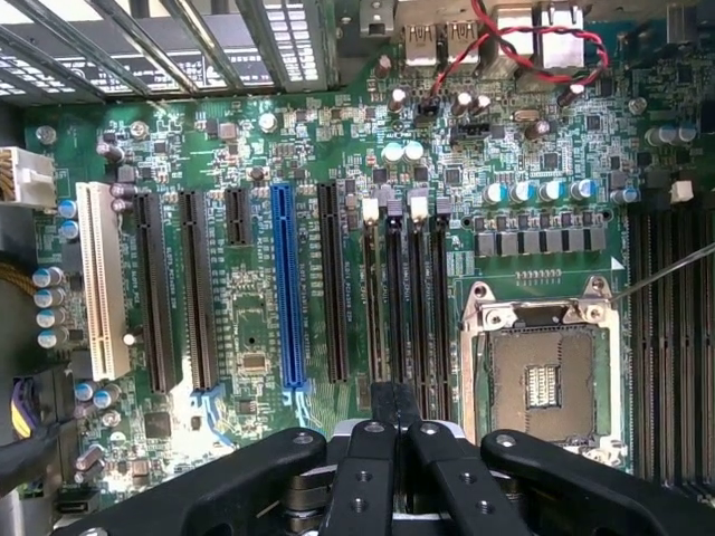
Input: What is the distance between the camera and the spot at column 161, row 478?
Output: 8.2 inches.
Input: Relative to the camera, is the spot at column 649, row 505 nearer than the spot at column 531, row 367?
Output: Yes.
Input: What distance separates the green motherboard at column 247, row 324 from the camera?
Output: 8.1 inches.
Input: Compute the depth of the spot at column 266, row 150 in camera coordinates.
Output: 7.9 inches.
Input: In this picture, how far from the camera is the spot at column 79, row 414?
Output: 7.6 inches.
Input: the depth at the spot at column 180, row 57?
Output: 7.9 inches.
Input: distance from camera to the spot at column 65, row 500?
Output: 7.9 inches.
